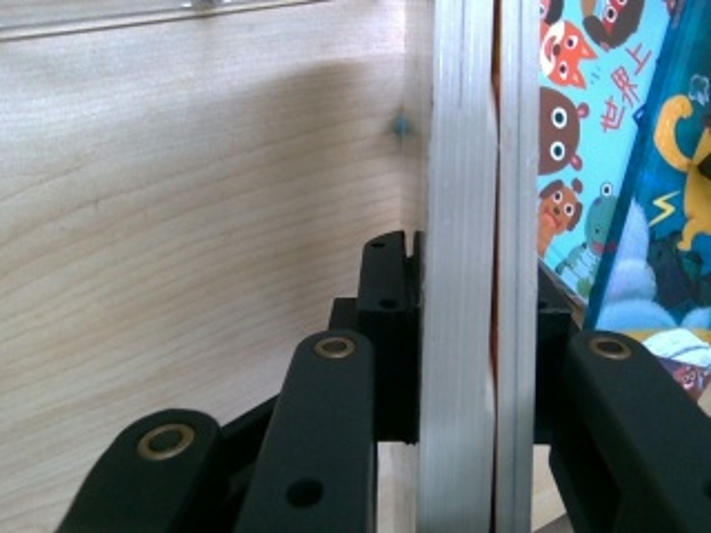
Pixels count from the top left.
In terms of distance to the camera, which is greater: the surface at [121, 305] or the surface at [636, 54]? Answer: the surface at [636, 54]
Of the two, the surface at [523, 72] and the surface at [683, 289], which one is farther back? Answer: the surface at [683, 289]
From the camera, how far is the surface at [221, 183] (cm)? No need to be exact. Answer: 21 cm
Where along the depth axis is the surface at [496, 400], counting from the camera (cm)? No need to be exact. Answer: 7 cm
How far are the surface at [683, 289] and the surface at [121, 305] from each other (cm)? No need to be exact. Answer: 28 cm
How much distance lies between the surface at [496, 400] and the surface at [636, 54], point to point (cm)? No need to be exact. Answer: 24 cm
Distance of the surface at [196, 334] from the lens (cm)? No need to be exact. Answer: 21 cm
